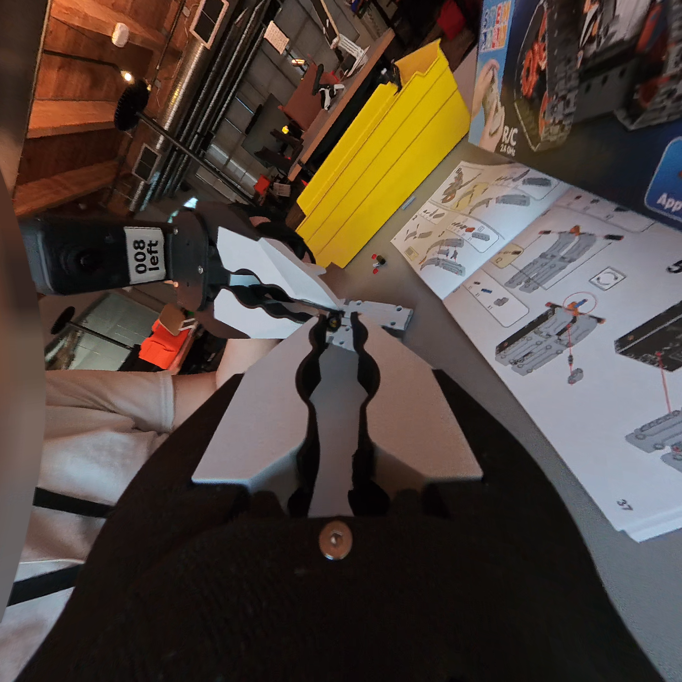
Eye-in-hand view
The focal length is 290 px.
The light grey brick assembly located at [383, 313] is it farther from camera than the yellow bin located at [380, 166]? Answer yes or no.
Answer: no
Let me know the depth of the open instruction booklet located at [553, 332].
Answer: 16.8 centimetres
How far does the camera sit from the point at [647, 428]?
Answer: 12.1 centimetres
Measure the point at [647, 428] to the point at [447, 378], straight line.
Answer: 10.3 centimetres
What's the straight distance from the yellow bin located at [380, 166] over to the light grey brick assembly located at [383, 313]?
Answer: 23.0 centimetres
